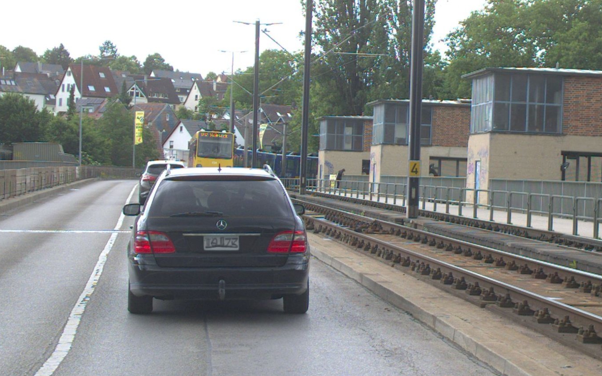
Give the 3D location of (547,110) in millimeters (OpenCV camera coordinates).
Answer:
(10088, -3167, 62095)

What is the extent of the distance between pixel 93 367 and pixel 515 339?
3.37 m

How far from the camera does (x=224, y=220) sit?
13757 mm

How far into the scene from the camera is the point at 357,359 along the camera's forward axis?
39.4 ft

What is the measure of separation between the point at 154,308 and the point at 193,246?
0.98 meters

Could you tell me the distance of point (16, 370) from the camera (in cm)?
1104

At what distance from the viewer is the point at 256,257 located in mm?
13739

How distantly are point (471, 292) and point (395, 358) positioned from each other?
16.8 ft

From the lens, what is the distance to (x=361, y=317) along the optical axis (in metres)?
15.2

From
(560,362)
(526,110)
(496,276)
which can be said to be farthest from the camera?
(526,110)

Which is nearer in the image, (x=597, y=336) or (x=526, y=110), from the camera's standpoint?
(x=597, y=336)

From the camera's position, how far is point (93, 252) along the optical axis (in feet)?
78.2

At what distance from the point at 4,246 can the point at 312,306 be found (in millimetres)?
11644

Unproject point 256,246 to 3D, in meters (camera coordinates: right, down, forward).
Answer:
(-0.40, 0.52, 13.66)

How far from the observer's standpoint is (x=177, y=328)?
14002 mm

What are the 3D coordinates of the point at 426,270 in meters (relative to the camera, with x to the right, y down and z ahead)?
(1.66, 1.09, 20.10)

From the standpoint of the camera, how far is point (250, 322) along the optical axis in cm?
1451

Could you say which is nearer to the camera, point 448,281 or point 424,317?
point 424,317

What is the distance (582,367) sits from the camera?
11.4 m

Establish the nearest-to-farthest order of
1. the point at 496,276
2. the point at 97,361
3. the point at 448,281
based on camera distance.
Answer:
the point at 97,361 < the point at 448,281 < the point at 496,276

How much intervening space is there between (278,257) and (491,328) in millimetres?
2128

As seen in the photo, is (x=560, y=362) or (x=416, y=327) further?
(x=416, y=327)

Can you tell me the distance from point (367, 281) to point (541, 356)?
25.8 ft
